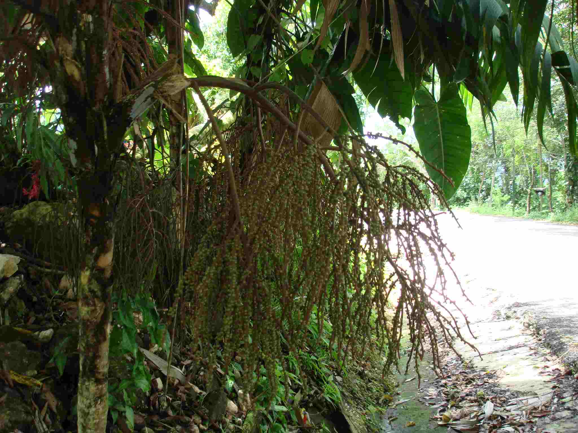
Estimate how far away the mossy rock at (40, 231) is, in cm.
204.3
